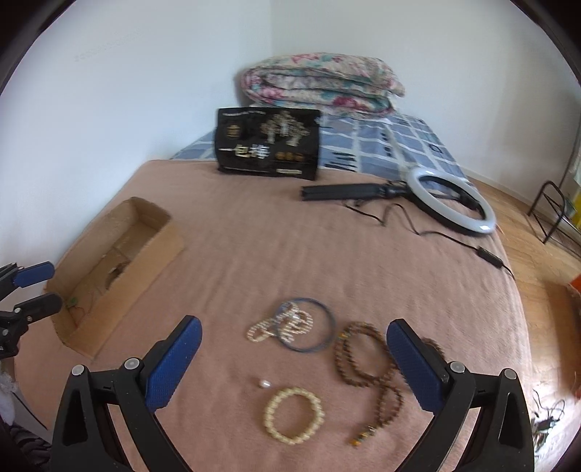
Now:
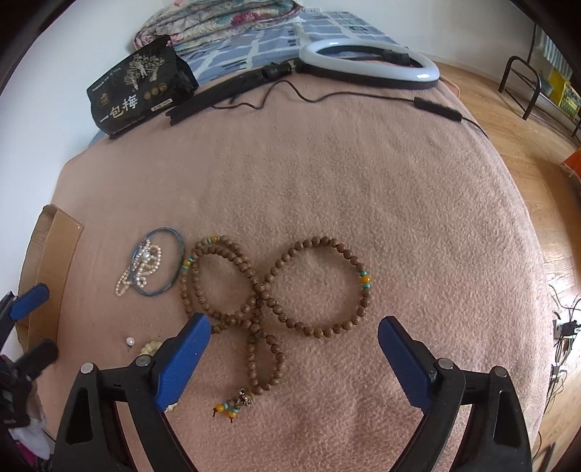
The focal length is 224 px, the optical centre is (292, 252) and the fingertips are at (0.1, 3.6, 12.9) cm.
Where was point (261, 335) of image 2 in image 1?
[395, 389]
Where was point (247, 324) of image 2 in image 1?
[384, 383]
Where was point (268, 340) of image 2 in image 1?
[398, 393]
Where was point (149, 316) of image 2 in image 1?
[293, 367]
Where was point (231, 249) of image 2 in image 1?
[377, 335]
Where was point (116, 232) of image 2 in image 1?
[246, 279]
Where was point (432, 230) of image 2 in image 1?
[476, 342]
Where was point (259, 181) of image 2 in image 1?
[390, 291]
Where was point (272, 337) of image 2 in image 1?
[400, 391]
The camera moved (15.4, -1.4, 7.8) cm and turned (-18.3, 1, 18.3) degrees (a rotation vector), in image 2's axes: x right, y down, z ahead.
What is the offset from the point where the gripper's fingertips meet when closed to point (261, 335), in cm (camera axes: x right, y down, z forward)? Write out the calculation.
In image 1: (395, 389)
Lens distortion: too large to triangulate
Estimated depth ≈ 13.8 cm
Right of the camera ≈ -2.0 cm
Down from the camera ≈ 5.4 cm
Offset = (right, down, depth) - fingertips = (-2.0, 5.4, 13.8) - (0.1, 3.6, 12.9) = (-2.1, 1.8, 0.9) cm
Between the fingers? no
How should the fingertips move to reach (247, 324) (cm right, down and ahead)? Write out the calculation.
In image 1: (384, 383)
Lens distortion: too large to triangulate
Estimated depth ≈ 14.2 cm
Right of the camera ≈ -3.0 cm
Down from the camera ≈ 4.8 cm
Offset = (right, down, depth) - fingertips = (-3.0, 4.8, 14.2) - (0.1, 3.6, 12.9) = (-3.1, 1.2, 1.3) cm
Between the fingers? maybe
